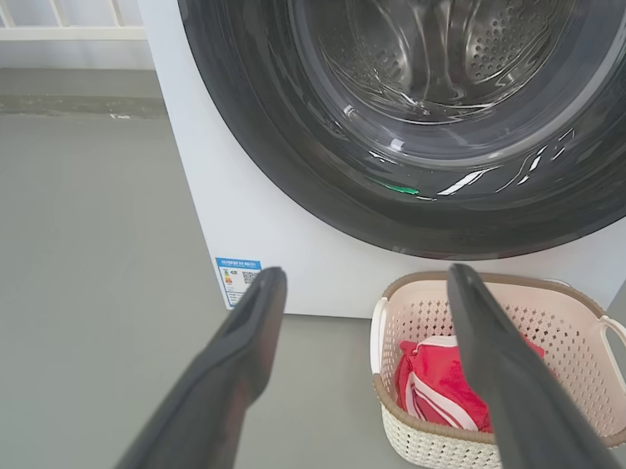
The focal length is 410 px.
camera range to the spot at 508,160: 45.2cm
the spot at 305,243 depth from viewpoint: 59.0cm
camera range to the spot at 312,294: 64.7cm
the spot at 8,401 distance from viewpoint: 57.1cm
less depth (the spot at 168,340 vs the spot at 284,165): the spot at 284,165
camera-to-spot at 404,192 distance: 48.8cm
